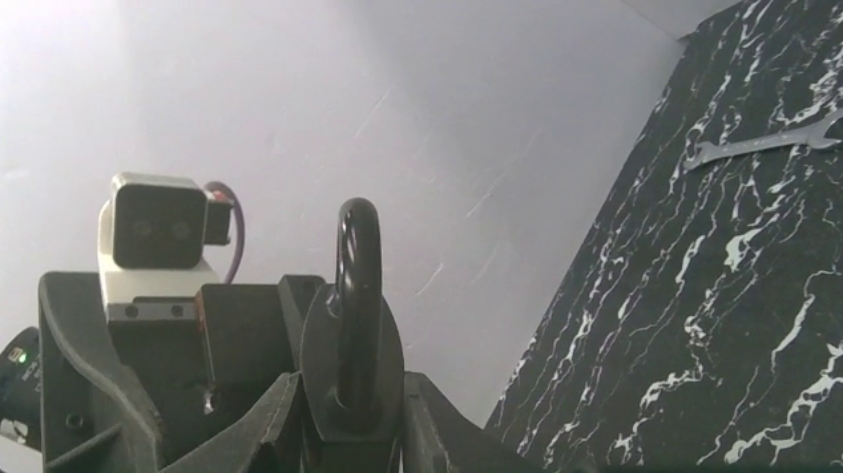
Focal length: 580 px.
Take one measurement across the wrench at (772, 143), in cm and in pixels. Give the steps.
Physical span ≈ 14.3 cm
Endpoints: (686, 165), (828, 130)
Span in pixels = √((828 − 686)² + (165 − 130)²) = 146 px
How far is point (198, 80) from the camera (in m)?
0.712
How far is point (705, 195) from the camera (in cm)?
58.2
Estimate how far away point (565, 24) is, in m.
0.792
